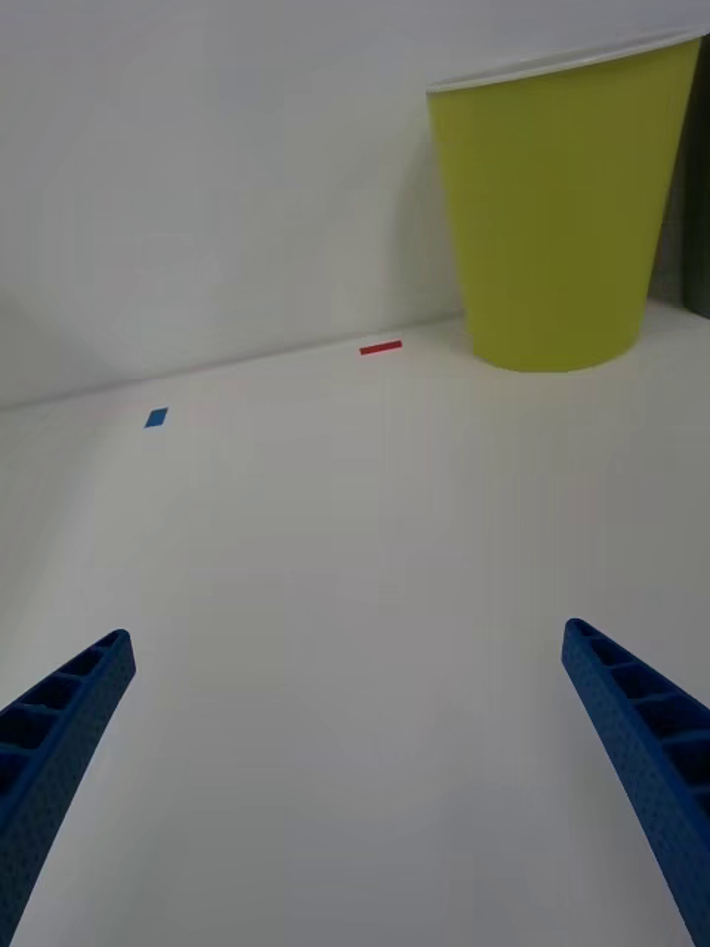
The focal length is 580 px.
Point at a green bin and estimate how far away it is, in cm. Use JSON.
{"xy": [562, 207], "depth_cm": 43.1}
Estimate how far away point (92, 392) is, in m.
0.685
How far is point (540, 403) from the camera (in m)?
0.481
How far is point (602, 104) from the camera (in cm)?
38.3
